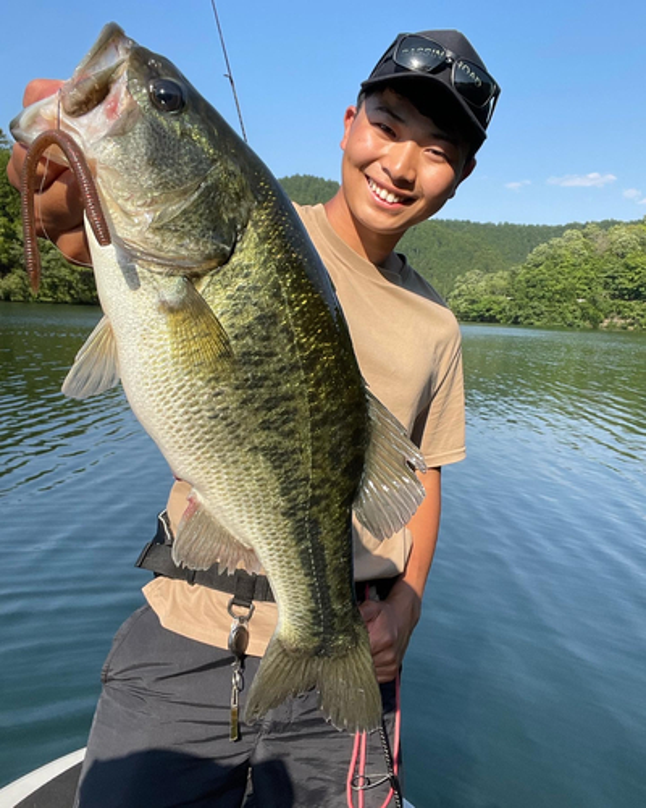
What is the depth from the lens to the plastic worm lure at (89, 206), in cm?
48.4
